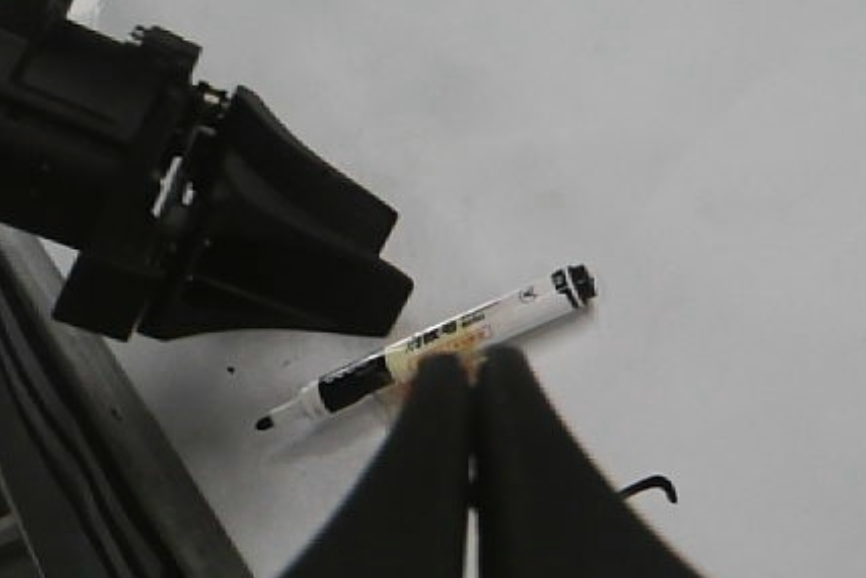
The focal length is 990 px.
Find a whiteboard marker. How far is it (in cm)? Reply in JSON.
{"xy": [564, 293], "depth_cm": 36.4}
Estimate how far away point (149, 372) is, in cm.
43.9
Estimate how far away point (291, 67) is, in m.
0.512
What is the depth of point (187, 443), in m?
0.409
